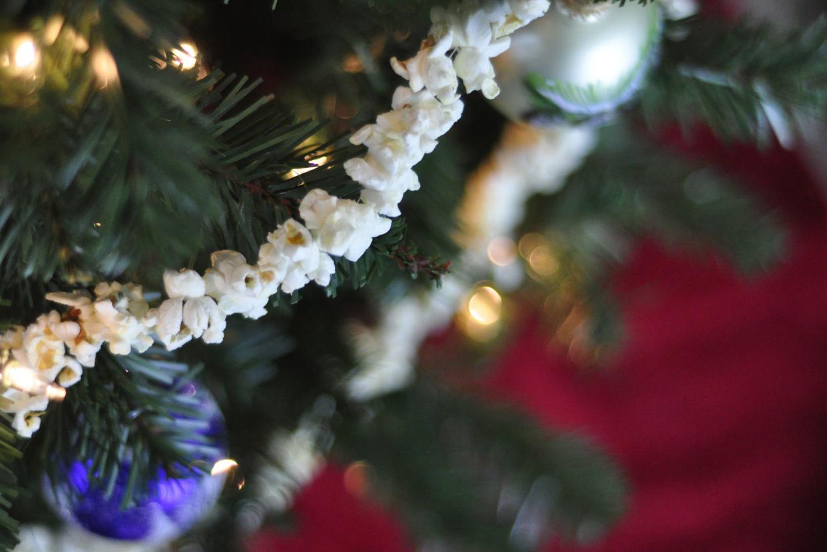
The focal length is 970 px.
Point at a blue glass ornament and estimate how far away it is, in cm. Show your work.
Position in the image: (154, 500)
Edges: (68, 521), (225, 455)
Apparent size = √((225 − 68)² + (521 − 455)²) = 170 px
Physical size ≈ 6.2 cm
Depth = focal length × physical size ÷ apparent size = 970 × 6.2 ÷ 170 = 35.4 cm
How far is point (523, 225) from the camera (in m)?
0.509
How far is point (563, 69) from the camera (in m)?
0.365
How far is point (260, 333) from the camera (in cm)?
41.1
